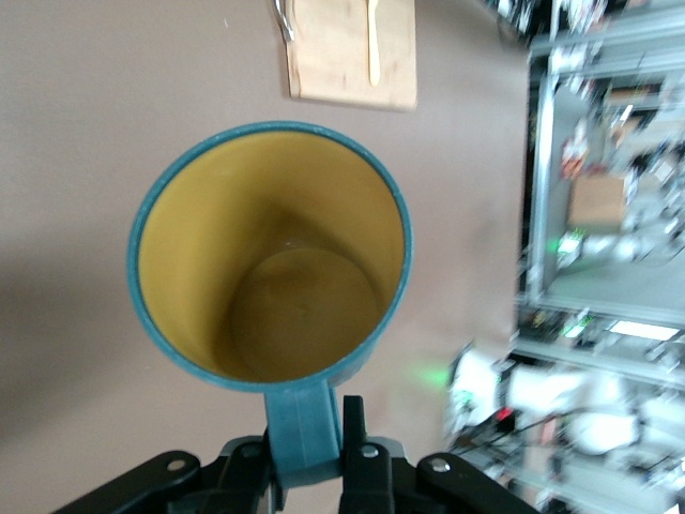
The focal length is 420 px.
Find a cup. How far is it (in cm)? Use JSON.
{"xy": [270, 245], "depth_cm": 20.0}
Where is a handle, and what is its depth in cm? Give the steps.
Pixel: (303, 420)
Edge pixels: (270, 440), (340, 429)
Apparent size = √((340 − 270)² + (440 − 429)²) = 71 px
True size ≈ 2.1 cm
Depth = focal length × true size ÷ apparent size = 420 × 2.1 ÷ 71 = 12.4 cm
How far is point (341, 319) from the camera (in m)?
0.202
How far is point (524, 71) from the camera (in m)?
1.526
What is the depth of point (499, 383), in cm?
112.3
